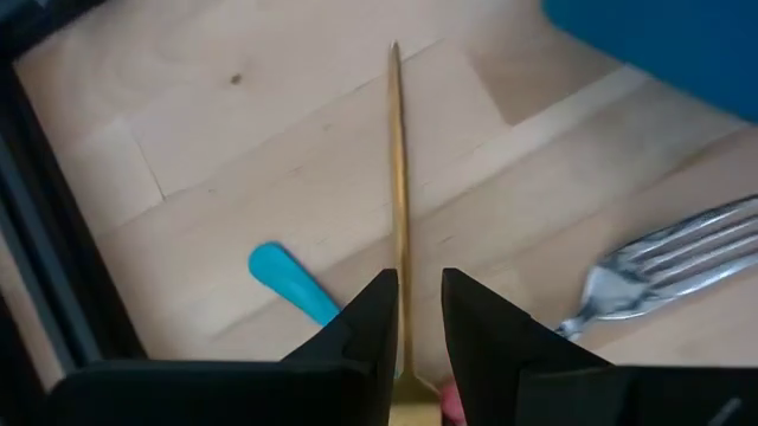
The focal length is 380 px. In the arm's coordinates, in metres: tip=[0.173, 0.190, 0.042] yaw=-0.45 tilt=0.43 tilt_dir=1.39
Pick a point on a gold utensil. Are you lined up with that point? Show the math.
Gold utensil: at (398, 178)
Where the gripper would land: (422, 269)
Gap right in the image ≈ -0.009 m
Gap up in the image ≈ 0.038 m
Image right, in the arm's axes = (cos(yaw), sin(yaw)) = (cos(-0.45), sin(-0.45)) = (0.900, -0.435)
Image up, in the arm's axes = (-sin(yaw), cos(yaw)) = (0.435, 0.900)
Move = gap right × image right + gap up × image up = -0.009 × (0.900, -0.435) + 0.038 × (0.435, 0.900) = (0.008, 0.038) m
New position = tip + move = (0.173, 0.190) + (0.008, 0.038) = (0.181, 0.228) m
Length of the move = √(0.008² + 0.038²) = 0.039 m
Lined up (within 0.02 m)? 0.039 ≥ 0.02, so no
